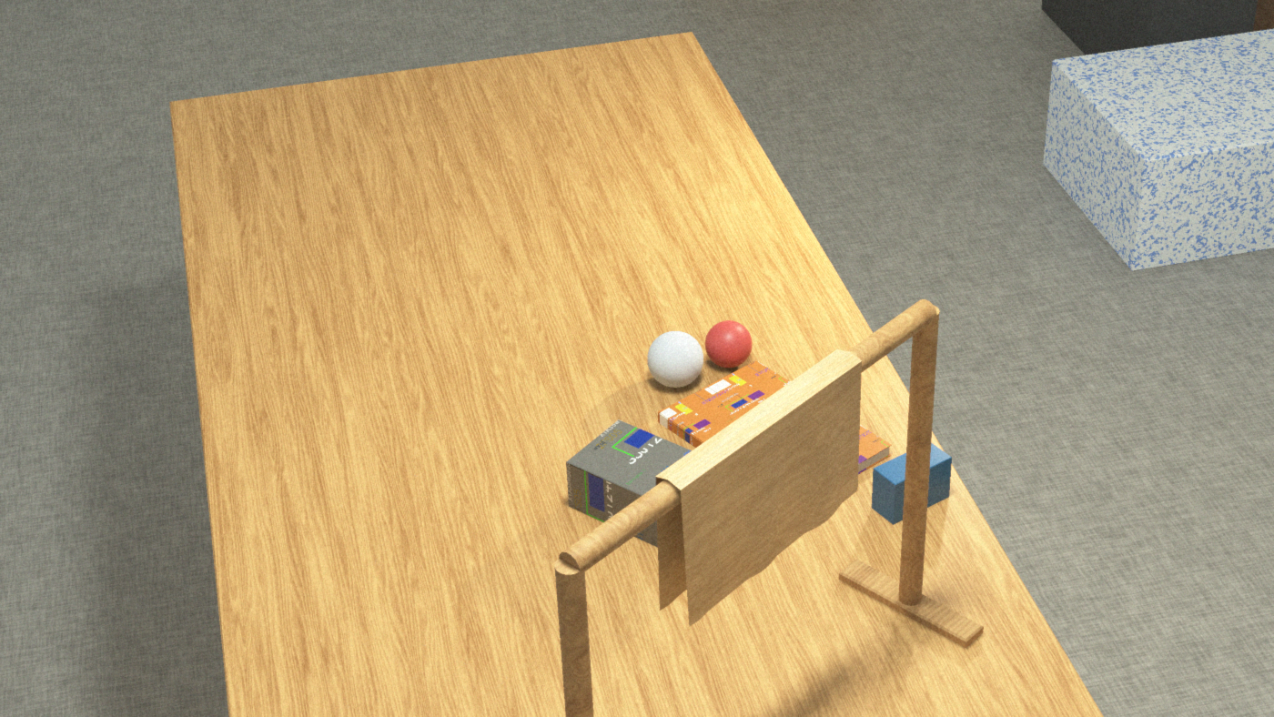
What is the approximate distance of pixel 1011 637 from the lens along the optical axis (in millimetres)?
2028

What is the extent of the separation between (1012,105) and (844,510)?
248.7 centimetres

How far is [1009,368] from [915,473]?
69.35 inches

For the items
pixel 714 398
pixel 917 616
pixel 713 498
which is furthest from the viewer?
pixel 714 398

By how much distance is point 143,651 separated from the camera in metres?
3.125

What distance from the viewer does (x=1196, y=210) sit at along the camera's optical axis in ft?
12.699

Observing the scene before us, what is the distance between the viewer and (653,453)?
2.192 meters

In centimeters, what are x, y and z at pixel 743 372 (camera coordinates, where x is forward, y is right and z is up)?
(239.5, 12.6, -1.7)

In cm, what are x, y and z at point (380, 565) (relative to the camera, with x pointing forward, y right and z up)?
(215.1, -27.2, -22.0)

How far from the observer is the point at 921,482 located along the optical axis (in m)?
1.964

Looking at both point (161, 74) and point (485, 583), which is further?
point (161, 74)

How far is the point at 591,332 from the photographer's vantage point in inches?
98.56

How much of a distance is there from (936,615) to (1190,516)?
4.604ft

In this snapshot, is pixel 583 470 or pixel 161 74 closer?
pixel 583 470

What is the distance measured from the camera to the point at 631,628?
2057 mm

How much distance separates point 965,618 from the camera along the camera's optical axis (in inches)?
80.13

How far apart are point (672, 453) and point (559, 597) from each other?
24.02 inches

